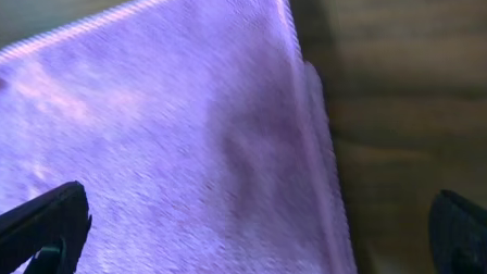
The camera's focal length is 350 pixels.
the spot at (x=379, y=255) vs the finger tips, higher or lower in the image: lower
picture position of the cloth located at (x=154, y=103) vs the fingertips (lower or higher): higher
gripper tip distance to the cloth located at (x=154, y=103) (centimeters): 9.9
